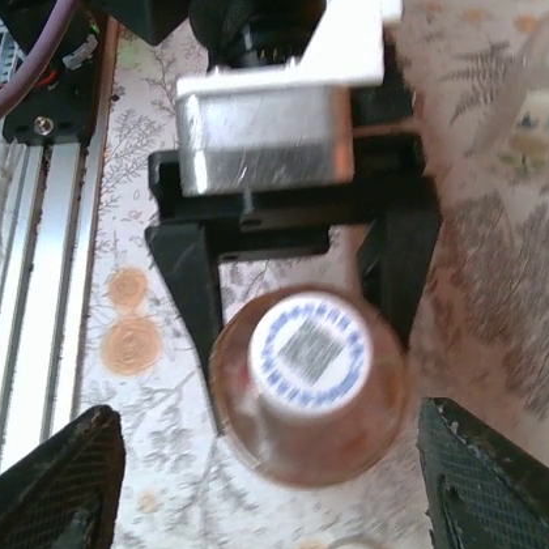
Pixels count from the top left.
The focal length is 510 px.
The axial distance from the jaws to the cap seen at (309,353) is 1.0 inches.
